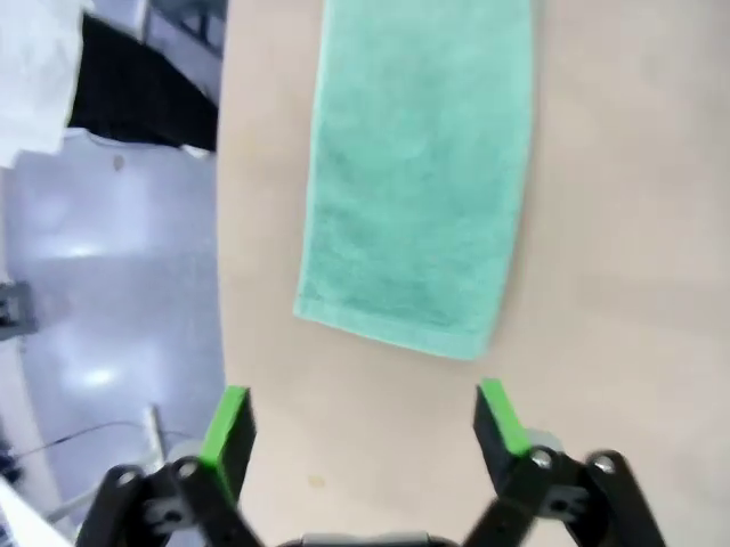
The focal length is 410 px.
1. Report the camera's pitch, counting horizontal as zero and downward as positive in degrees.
70
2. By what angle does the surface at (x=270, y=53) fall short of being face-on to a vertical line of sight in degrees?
0
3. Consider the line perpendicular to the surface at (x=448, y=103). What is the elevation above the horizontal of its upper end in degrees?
89
